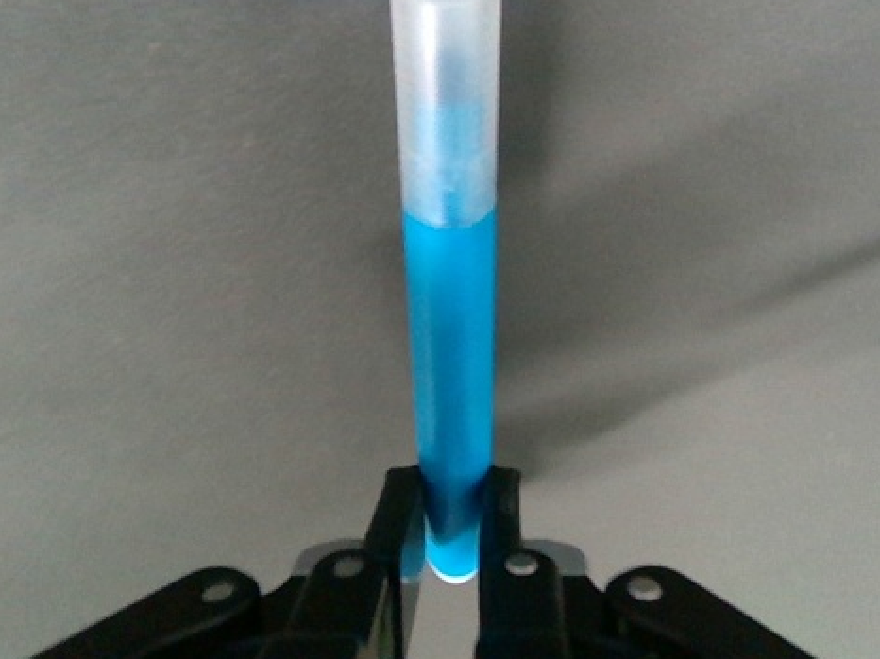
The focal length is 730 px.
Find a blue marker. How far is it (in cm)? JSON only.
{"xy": [444, 16], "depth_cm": 9.5}
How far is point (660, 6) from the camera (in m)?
0.119
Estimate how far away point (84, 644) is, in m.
0.098
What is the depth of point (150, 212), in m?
0.135
